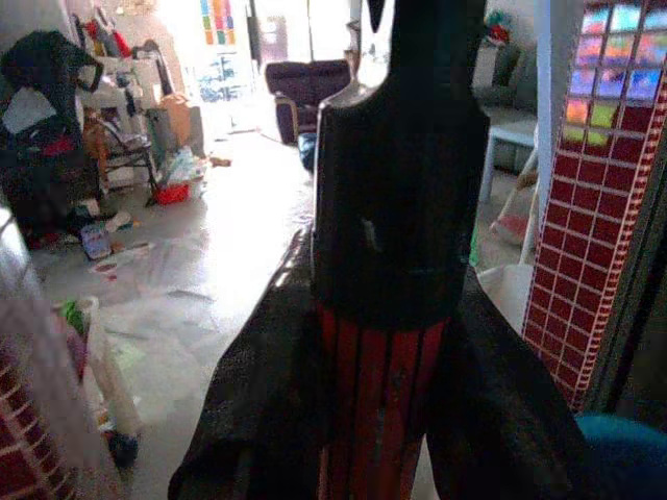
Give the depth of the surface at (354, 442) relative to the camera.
about 7.1 centimeters
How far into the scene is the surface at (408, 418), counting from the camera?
about 6.7 centimeters
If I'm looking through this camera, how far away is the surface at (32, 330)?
about 43.1 centimeters
